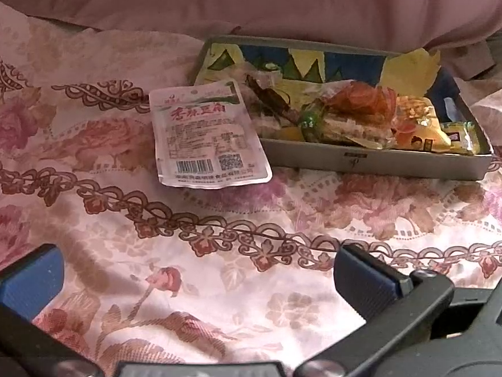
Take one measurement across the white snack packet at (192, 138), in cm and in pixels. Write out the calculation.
True size ≈ 9.7 cm
Edges: (155, 143), (254, 130)
Size in pixels = √((254 - 155)² + (143 - 130)²) = 100 px
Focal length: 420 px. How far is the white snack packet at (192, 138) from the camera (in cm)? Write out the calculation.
Depth = focal length · true size / size in pixels = 420 · 9.7 / 100 = 40.7 cm
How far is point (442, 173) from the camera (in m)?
0.404
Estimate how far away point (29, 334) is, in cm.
6.9
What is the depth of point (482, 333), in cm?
6.2
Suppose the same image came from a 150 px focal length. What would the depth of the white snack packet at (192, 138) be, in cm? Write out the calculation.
Depth = focal length · true size / size in pixels = 150 · 9.7 / 100 = 14.6 cm
